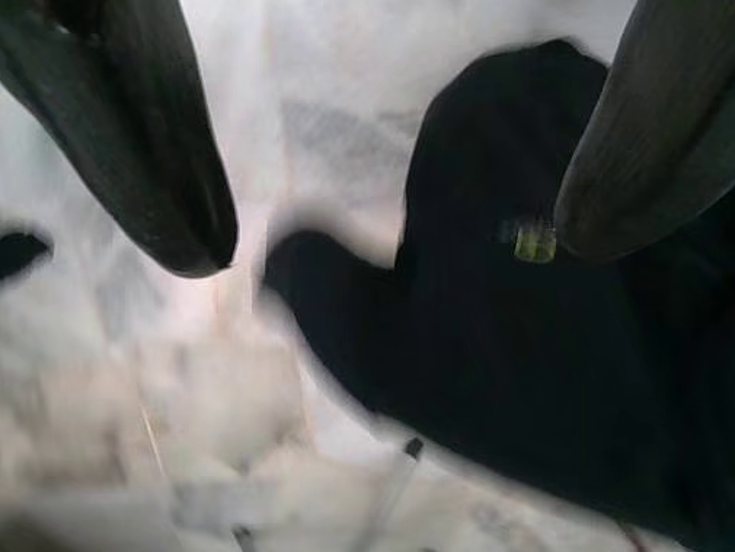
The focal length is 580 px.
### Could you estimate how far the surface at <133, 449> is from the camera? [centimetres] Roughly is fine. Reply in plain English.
In this image, the depth of the surface at <133, 449> is roughly 113cm.

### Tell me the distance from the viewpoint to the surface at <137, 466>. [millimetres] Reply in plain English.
The distance between the lens and the surface at <137, 466> is 1153mm.

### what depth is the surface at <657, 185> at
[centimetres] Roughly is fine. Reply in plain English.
From where the picture was taken, the surface at <657, 185> is about 8cm away.

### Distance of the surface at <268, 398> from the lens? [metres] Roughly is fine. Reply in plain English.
The surface at <268, 398> appears at a camera distance of 1.03m.

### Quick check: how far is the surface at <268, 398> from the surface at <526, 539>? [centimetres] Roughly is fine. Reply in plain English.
Measured point to point, the surface at <268, 398> and the surface at <526, 539> are 60cm apart.

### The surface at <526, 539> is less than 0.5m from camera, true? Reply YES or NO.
NO

